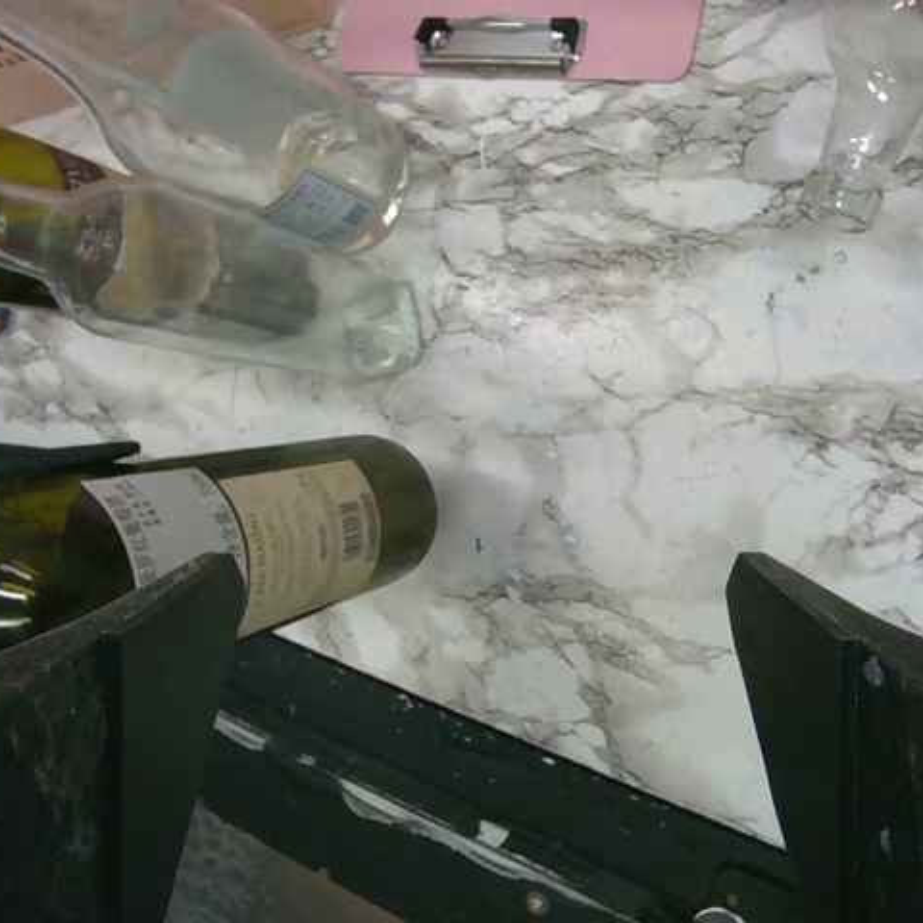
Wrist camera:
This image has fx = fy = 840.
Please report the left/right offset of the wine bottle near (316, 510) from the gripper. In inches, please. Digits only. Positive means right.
-2.8
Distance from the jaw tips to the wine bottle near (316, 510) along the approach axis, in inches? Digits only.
4.5
